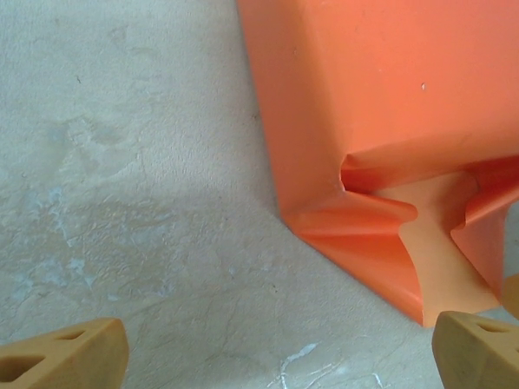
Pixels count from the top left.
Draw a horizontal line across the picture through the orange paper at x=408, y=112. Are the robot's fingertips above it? no
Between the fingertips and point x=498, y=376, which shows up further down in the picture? point x=498, y=376
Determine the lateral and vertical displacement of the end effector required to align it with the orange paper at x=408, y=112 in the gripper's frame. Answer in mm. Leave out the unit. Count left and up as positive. (-43, 51)
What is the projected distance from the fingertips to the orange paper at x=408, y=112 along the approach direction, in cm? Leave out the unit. 4
